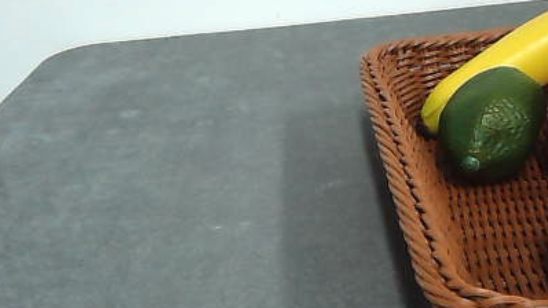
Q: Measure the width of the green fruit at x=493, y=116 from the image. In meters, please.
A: 0.053 m
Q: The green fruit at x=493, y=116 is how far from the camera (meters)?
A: 0.340 m
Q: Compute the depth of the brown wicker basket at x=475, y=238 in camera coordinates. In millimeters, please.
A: 328 mm
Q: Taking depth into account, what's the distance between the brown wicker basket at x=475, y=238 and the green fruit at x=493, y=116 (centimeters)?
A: 6.8 cm
